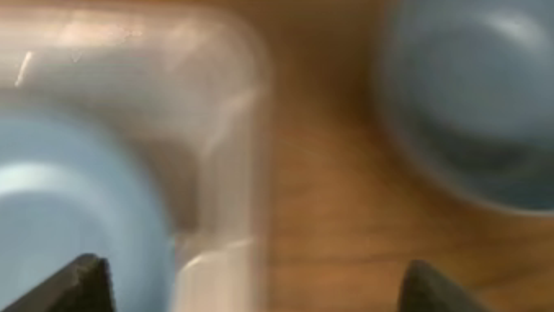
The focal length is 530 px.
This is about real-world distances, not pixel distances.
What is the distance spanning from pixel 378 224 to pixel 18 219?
22.3 cm

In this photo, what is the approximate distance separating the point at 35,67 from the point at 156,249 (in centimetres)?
15.1

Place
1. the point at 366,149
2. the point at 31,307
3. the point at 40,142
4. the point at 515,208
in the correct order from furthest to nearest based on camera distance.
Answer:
1. the point at 366,149
2. the point at 515,208
3. the point at 40,142
4. the point at 31,307

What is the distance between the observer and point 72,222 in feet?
1.049

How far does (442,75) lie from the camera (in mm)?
371

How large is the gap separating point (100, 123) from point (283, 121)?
0.118 metres

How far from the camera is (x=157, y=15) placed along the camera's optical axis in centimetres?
35.2

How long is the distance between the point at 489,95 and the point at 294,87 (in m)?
0.136

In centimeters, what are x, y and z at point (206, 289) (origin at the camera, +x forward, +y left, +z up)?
(32.6, 4.3, -8.0)

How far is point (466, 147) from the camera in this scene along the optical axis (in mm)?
365

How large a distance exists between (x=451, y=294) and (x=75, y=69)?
309 millimetres

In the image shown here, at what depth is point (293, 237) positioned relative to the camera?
0.340 meters

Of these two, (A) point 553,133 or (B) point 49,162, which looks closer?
(B) point 49,162

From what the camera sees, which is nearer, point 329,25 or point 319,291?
point 319,291

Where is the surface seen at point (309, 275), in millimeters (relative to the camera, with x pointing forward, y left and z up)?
(337, -20, -73)

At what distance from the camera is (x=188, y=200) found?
0.333 metres

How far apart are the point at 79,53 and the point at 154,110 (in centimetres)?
6.4

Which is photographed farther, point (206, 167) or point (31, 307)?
point (206, 167)

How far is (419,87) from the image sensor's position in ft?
1.205

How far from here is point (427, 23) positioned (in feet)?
1.205

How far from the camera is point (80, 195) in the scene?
1.050 ft

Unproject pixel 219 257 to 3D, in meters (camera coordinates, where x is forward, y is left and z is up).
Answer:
(0.330, 0.035, -0.061)

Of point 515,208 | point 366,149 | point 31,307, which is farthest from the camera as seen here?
point 366,149
